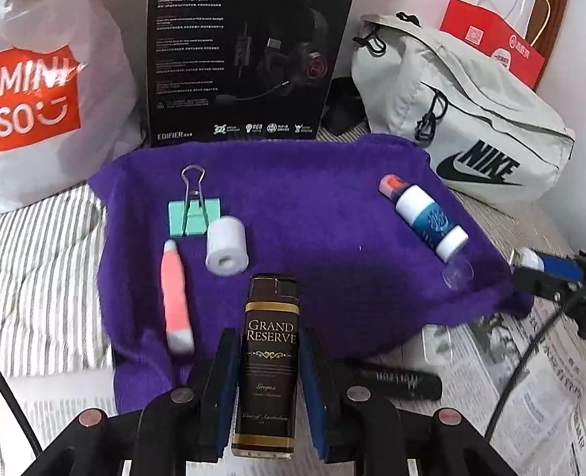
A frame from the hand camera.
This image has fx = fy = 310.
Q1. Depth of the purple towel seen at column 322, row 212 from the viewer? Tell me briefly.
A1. Maybe 0.28 meters.

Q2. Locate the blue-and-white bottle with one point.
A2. column 429, row 220

